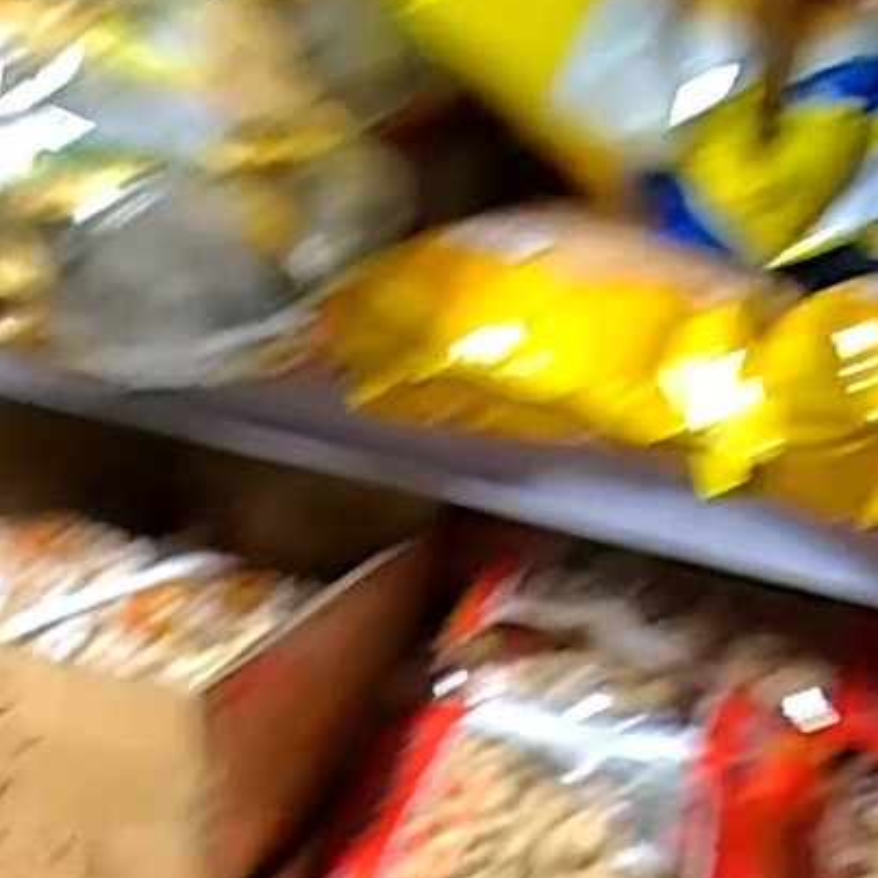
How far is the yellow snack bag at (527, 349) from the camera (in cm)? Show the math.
Endpoints: (330, 293), (761, 397)
True span ~ 16.8 cm
Span in the image = sqrt((761 - 330)**2 + (397 - 293)**2) = 443 px
Focal length ~ 1330 px
Depth = focal length * true span / span in the image = 1330 * 16.8 / 443 = 50.4 cm
